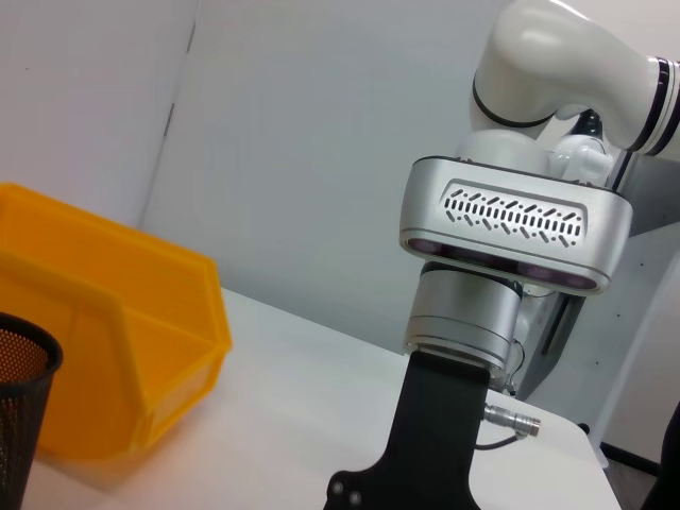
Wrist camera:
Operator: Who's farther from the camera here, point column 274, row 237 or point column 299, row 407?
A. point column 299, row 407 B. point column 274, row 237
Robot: B
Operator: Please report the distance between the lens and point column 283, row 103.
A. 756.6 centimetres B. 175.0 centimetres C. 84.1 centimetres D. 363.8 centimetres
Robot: C
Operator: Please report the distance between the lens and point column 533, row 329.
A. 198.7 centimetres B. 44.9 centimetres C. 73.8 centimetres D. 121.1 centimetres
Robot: A
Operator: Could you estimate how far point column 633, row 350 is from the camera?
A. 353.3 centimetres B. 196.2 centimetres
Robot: B
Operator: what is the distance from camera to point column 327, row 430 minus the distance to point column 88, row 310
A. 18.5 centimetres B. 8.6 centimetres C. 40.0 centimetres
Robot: A
